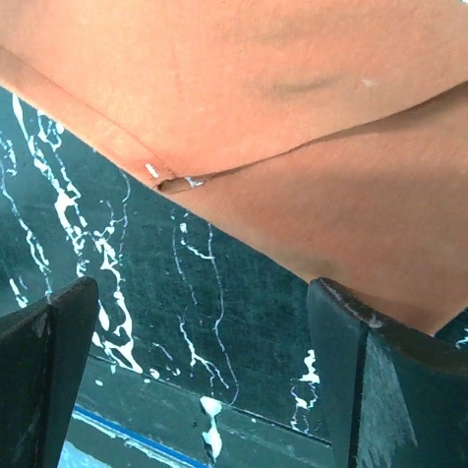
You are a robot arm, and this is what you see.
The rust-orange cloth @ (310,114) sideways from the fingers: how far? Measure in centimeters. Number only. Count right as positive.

3.5

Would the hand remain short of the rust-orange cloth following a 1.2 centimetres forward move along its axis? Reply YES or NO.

YES.

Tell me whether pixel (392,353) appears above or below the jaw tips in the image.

Below.

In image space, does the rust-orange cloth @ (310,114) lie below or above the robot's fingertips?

Above.

